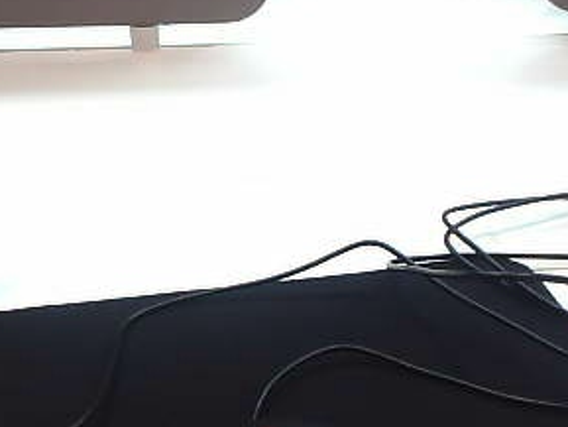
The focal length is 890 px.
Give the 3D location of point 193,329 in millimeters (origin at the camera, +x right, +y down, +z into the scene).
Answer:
(-38, 49, 371)

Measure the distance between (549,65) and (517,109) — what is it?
0.288 ft

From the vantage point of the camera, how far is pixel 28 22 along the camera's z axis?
670 millimetres

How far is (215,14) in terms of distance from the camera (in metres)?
0.676

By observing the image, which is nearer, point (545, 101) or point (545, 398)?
point (545, 398)

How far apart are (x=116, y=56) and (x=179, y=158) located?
0.633 feet

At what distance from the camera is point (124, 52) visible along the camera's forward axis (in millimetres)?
692

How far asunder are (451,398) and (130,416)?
0.119 meters

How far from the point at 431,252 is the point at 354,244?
0.037 meters

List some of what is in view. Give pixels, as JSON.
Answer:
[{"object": "looped cable", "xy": [563, 278]}]

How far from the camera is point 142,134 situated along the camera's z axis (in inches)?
21.89

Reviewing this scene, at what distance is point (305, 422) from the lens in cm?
30.2

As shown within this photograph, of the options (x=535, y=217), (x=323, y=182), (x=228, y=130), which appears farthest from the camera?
(x=228, y=130)

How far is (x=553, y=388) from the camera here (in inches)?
13.45

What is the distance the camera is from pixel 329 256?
1.389ft

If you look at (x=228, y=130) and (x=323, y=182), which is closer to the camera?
(x=323, y=182)

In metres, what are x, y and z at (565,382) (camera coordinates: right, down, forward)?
(0.106, 0.064, 0.346)

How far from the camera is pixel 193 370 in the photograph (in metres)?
0.347
